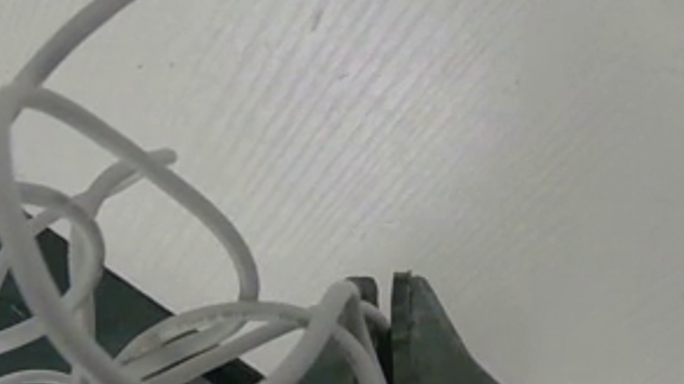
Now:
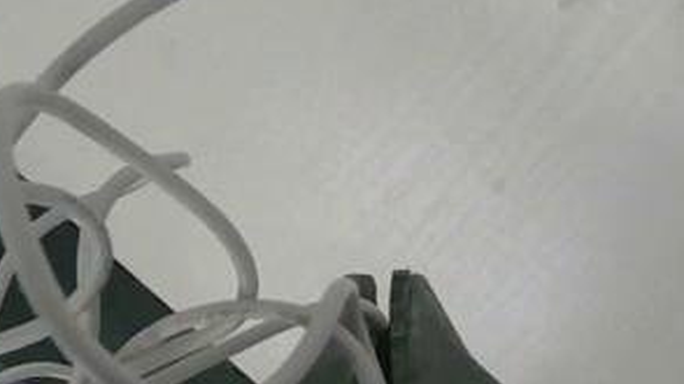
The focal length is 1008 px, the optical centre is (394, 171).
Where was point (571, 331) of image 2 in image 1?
[416, 177]
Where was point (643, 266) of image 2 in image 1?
[483, 98]
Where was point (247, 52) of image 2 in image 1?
out of view
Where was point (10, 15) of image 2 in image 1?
out of view
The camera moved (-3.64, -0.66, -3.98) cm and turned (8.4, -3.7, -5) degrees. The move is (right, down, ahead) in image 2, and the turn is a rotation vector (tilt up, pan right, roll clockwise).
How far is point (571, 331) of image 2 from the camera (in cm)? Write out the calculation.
Match in image 1: (416, 177)
Lens distortion: small
With the camera's turn undone = (416, 177) rotated by (-8.4, 3.7, 5) degrees = (475, 331)
Disparity in x = 475 - 571 = -96 px
Pixels from centre = 475 - 394 = 81 px
Depth = (focal length × move right - pixels from centre × move ahead) / disparity = (1008 × (-3.64) - 81 × (-3.98)) / (-96) = (-3669.12 - (-322.38)) / (-96) = -3346.74 / (-96) = 34.9 cm
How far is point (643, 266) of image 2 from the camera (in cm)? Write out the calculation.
Match in image 1: (483, 98)
Lens distortion: small
With the camera's turn undone = (483, 98) rotated by (-8.4, 3.7, 5) degrees = (549, 257)
Disparity in x = 549 - 643 = -94 px
Pixels from centre = 549 - 394 = 155 px
Depth = (focal length × move right - pixels from centre × move ahead) / disparity = (1008 × (-3.64) - 155 × (-3.98)) / (-94) = (-3669.12 - (-616.9)) / (-94) = -3052.22 / (-94) = 32.5 cm
